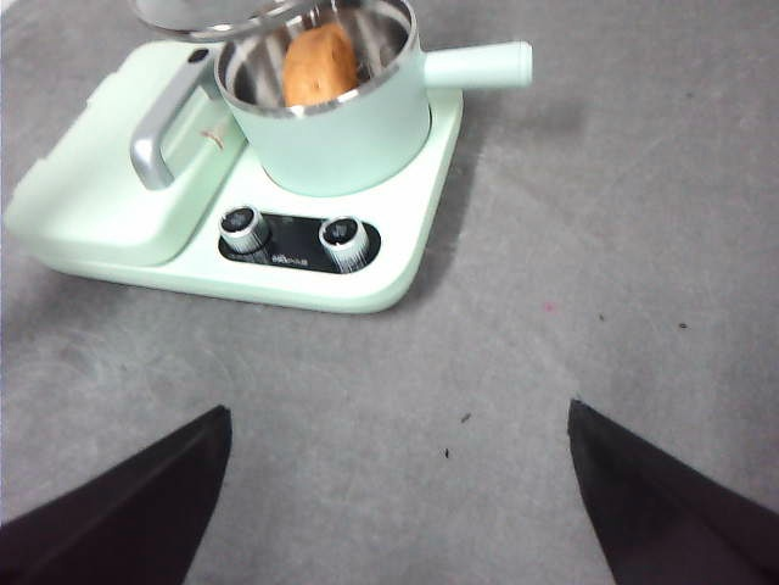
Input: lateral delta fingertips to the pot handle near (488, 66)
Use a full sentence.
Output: For the fingers to line up with the pot handle near (488, 66), the hand should shift 0.064 meters to the right.
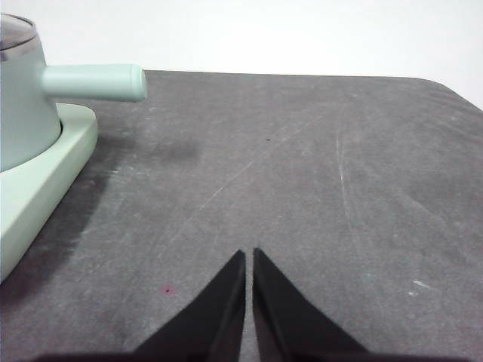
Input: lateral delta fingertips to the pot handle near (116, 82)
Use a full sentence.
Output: For the fingers to line up with the pot handle near (116, 82), the hand should shift 0.109 meters to the left.
